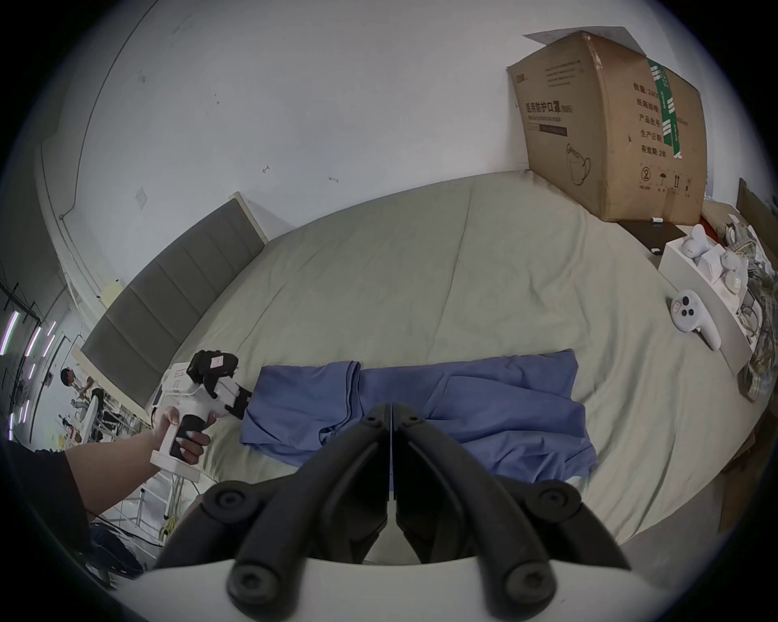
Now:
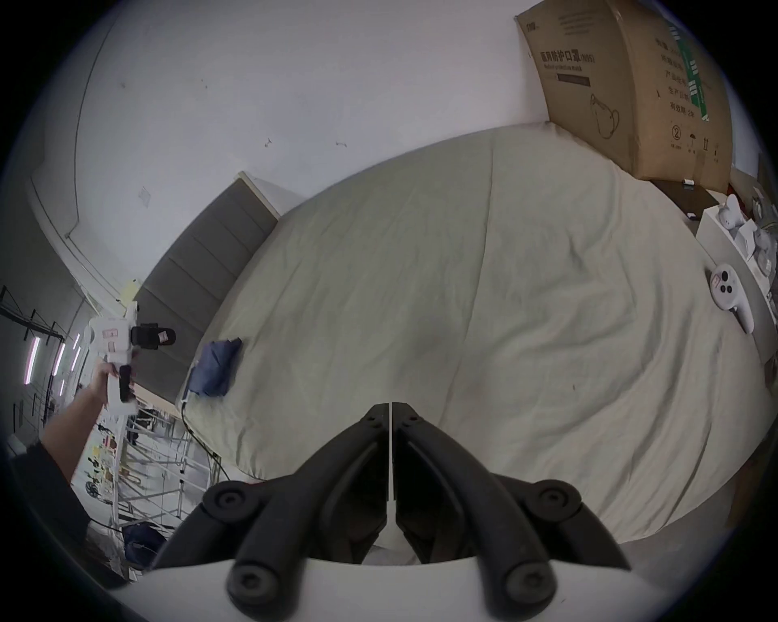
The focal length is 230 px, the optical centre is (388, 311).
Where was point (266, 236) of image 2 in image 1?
[252, 258]
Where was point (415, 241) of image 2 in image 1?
[390, 276]
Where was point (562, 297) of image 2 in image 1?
[518, 327]
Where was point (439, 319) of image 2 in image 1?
[404, 345]
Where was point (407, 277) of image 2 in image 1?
[379, 307]
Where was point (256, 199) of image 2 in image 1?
[247, 221]
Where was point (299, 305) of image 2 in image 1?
[278, 326]
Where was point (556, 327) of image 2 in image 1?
[511, 354]
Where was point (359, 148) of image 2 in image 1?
[349, 184]
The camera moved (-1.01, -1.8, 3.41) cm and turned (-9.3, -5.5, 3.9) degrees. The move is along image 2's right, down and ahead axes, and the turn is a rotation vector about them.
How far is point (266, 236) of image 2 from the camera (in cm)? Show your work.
Same point in image 1: (252, 258)
Lens distortion: too large to triangulate
Depth by eye ≈ 110.0 cm
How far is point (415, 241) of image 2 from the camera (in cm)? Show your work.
Same point in image 1: (390, 276)
Lens distortion: small
With the camera's turn undone = (390, 276) rotated by (9.3, 5.5, -3.9) degrees = (409, 235)
Disparity in x = 409 - 415 = -6 px, too small to triangulate
Depth by eye ≈ 42.5 cm
